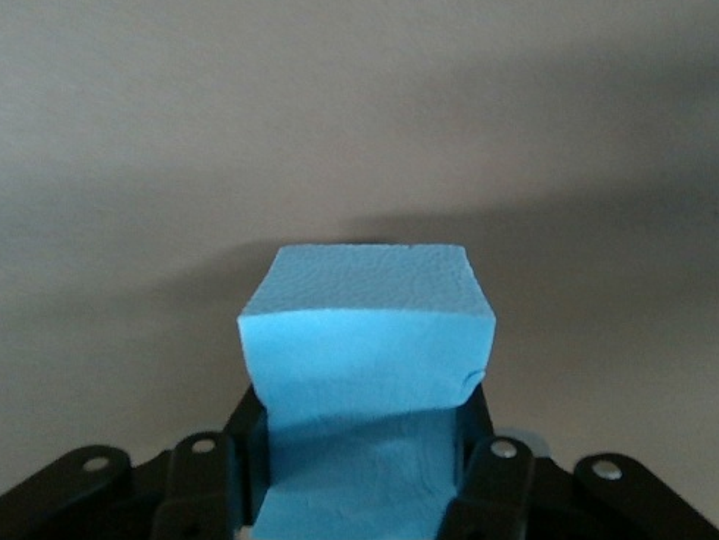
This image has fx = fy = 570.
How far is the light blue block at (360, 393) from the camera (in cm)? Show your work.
Physical size: about 5.2 cm
Endpoints: (257, 393), (470, 393)
Apparent size = 470 - 257 = 213 px
Distance = focal length * physical size / apparent size = 570 * 5.2 / 213 = 13.9 cm
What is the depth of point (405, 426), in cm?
13.8
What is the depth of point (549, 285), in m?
0.249
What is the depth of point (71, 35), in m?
0.196
